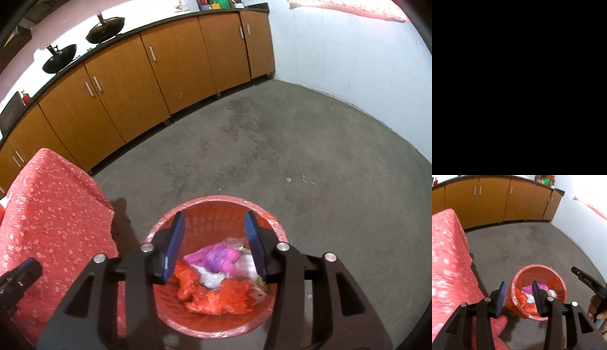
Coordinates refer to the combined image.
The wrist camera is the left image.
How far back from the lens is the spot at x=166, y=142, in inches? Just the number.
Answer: 40
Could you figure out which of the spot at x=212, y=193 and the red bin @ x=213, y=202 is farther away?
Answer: spot at x=212, y=193
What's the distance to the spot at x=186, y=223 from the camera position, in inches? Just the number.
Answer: 14
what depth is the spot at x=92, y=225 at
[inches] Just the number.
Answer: 15
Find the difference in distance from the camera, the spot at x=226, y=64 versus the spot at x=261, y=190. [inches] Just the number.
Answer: 18
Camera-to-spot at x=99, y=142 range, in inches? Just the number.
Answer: 35
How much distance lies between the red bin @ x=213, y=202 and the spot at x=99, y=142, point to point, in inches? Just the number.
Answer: 39
